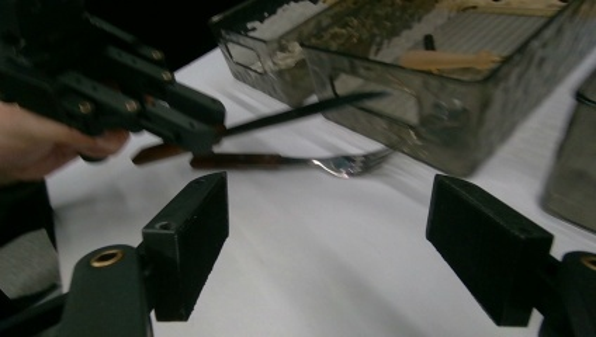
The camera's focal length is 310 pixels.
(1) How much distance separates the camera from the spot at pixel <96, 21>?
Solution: roughly 8.0 inches
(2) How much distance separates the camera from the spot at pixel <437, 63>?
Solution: roughly 11.3 inches
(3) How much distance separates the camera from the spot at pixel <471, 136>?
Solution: roughly 7.1 inches
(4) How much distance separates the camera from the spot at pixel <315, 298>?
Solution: roughly 7.1 inches
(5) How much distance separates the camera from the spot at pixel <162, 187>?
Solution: roughly 11.9 inches
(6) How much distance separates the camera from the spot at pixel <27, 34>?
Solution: roughly 6.5 inches
